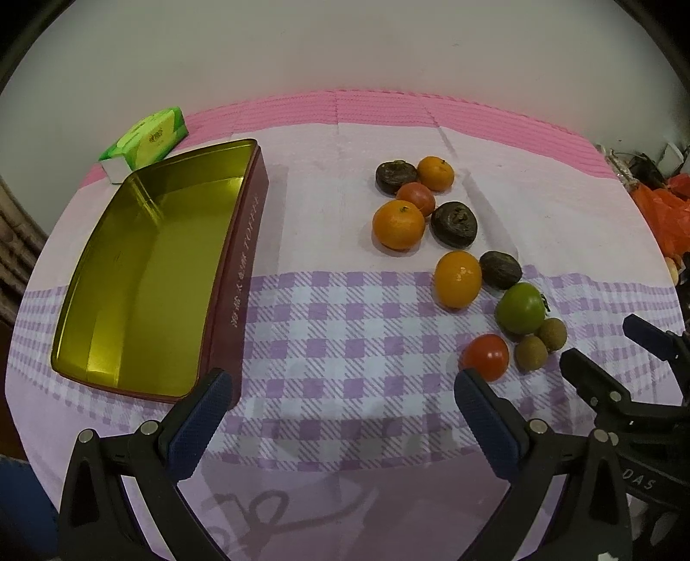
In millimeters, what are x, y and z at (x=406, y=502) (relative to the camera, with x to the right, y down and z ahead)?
(39, 127, 121)

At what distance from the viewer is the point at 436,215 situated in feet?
0.67

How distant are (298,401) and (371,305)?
8.1cm

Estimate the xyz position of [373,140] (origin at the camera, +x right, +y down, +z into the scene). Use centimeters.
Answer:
(3.7, -18.9, 28.8)

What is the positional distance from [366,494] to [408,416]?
5.7cm

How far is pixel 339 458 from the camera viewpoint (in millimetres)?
137

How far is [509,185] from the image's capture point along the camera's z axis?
250mm

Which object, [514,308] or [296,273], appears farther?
[296,273]

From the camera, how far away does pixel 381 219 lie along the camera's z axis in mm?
189

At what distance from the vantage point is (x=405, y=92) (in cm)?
37.1

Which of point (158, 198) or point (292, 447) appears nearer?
point (292, 447)

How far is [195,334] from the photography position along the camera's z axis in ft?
0.57

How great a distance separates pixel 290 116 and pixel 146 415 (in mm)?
410

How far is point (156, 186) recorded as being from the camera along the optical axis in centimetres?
24.0

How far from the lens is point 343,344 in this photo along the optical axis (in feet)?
0.56

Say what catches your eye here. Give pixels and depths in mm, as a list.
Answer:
- gold-lined toffee tin [142,276]: 200 mm
- green packet [148,137]: 262 mm
- fruits [456,278]: 163 mm

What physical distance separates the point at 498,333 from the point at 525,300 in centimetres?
3.3

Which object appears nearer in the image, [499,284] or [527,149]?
[499,284]
